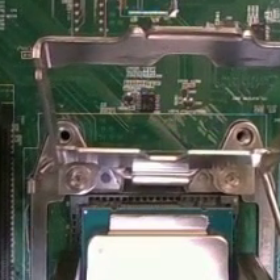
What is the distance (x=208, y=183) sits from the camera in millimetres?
159

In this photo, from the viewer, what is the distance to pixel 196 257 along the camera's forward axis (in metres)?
0.154

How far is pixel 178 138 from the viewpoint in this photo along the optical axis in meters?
0.164

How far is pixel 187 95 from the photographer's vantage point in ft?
0.535

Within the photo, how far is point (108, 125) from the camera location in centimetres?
16.2

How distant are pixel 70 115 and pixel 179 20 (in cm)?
4.5

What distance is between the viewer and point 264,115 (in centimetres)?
16.5

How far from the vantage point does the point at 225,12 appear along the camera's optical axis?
16.2cm

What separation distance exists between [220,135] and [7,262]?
0.077 m

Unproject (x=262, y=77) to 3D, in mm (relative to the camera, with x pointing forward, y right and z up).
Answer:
(164, 38, 20)

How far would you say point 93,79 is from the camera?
0.161m

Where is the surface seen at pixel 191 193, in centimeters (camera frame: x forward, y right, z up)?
(15.9, 1.5, -1.6)

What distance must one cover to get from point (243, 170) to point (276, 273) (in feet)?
0.115

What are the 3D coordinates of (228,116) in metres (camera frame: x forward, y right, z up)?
(0.164, 0.028, 0.008)

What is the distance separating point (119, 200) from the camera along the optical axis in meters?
0.159
